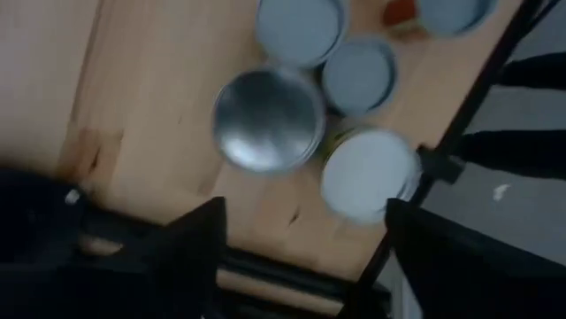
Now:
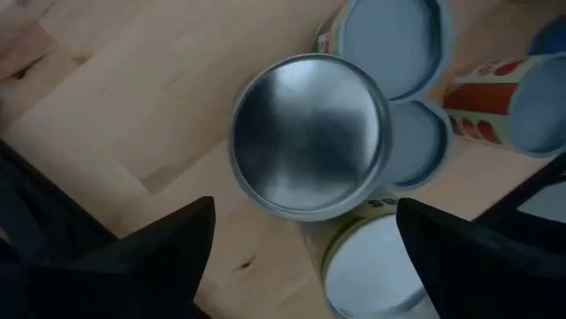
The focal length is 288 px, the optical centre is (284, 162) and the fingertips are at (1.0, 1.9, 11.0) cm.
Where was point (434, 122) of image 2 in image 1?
[376, 47]
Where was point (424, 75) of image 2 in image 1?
[338, 25]
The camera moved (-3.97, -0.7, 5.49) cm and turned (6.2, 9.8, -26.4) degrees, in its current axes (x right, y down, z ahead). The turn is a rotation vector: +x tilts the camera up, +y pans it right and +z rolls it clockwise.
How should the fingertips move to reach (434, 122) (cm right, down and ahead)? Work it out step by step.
Match in image 1: (376, 47)
Lens distortion: small
With the camera's turn undone = (376, 47) rotated by (-6.2, -9.8, 26.4) degrees = (355, 123)
Shift in x = 355 - 434 = -79 px
Pixels from centre = 355 - 284 = 71 px
Depth = (focal length × move right - pixels from centre × move ahead) / shift = (288 × (-3.97) - 71 × 5.49) / (-79) = (-1143.36 - 389.79) / (-79) = -1533.15 / (-79) = 19.4 cm
Right of the camera = (x - centre x) × depth / focal length = (434 - 284) × 19.4 / 288 = 10.1 cm
Down from the camera = (y - centre y) × depth / focal length = (122 - 162) × 19.4 / 288 = -2.7 cm
Offset = (right, down, depth) - fingertips = (10.1, -2.7, 19.4) - (1.0, 1.9, 11.0) = (9.1, -4.6, 8.4) cm
Between the fingers? no
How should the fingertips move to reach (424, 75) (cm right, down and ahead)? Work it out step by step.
Match in image 1: (338, 25)
Lens distortion: small
With the camera's turn undone = (338, 25) rotated by (-6.2, -9.8, 26.4) degrees = (333, 89)
Shift in x = 333 - 424 = -91 px
Pixels from centre = 333 - 284 = 49 px
Depth = (focal length × move right - pixels from centre × move ahead) / shift = (288 × (-3.97) - 49 × 5.49) / (-91) = (-1143.36 - 269.01) / (-91) = -1412.37 / (-91) = 15.5 cm
Right of the camera = (x - centre x) × depth / focal length = (424 - 284) × 15.5 / 288 = 7.5 cm
Down from the camera = (y - centre y) × depth / focal length = (75 - 162) × 15.5 / 288 = -4.7 cm
Offset = (right, down, depth) - fingertips = (7.5, -4.7, 15.5) - (1.0, 1.9, 11.0) = (6.5, -6.6, 4.5) cm
Between the fingers? no
